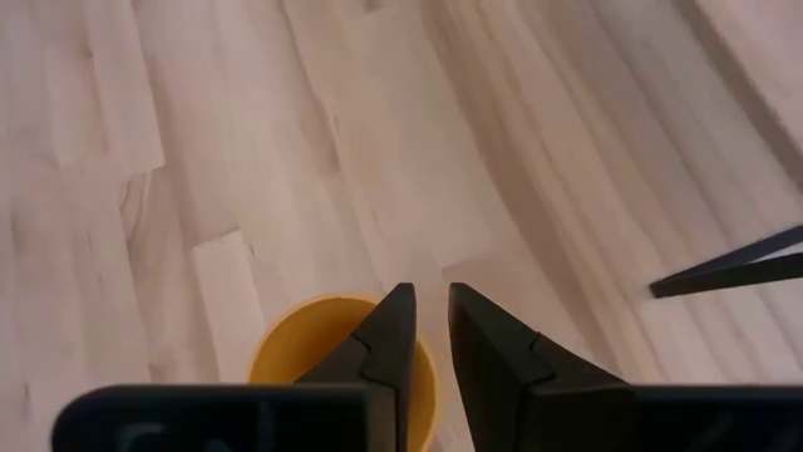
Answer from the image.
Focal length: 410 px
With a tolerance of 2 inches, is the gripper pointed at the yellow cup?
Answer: Nope.
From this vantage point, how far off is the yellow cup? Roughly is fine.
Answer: About 8 inches.
